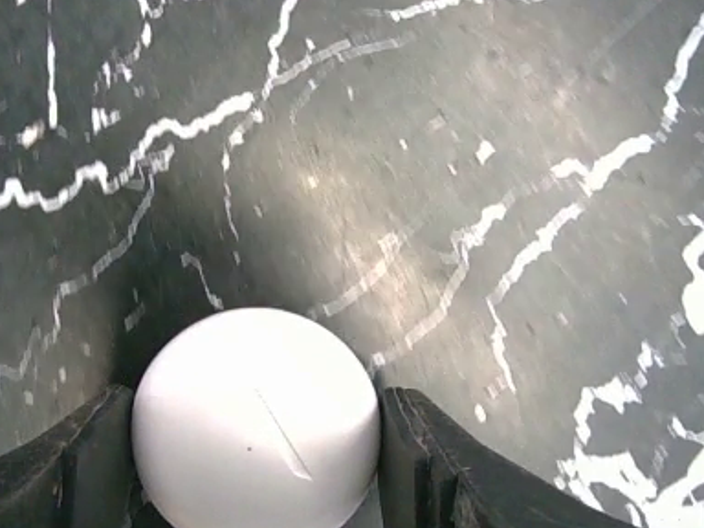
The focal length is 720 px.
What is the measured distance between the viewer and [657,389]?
172mm

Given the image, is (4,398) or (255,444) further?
(4,398)

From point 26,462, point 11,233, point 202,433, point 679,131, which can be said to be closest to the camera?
point 26,462

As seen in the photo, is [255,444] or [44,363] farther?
[44,363]

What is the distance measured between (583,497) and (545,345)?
38 millimetres

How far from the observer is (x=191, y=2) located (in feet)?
0.51

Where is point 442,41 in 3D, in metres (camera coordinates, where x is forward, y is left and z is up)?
(0.163, -0.019, 0.048)

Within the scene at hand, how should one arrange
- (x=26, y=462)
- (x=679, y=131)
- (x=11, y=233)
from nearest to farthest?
1. (x=26, y=462)
2. (x=11, y=233)
3. (x=679, y=131)

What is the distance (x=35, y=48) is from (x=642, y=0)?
13.3cm

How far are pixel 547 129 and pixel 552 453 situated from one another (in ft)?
0.24

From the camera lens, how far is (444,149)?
16.3 cm

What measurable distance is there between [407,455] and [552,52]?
0.323 feet

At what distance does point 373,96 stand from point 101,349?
81 mm

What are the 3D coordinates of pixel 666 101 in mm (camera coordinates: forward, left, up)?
(170, -70, 36)

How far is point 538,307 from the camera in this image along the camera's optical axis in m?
0.17

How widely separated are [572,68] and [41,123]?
11.7 centimetres

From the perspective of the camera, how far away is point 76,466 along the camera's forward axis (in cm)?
10.0

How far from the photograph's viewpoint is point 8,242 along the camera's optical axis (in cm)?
15.0

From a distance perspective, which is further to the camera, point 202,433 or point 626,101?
point 626,101

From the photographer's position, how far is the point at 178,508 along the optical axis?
13.2 centimetres

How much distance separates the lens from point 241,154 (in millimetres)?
157

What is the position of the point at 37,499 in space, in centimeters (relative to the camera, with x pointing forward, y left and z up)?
(8.4, 3.9, -2.9)

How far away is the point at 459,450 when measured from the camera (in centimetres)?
10.4
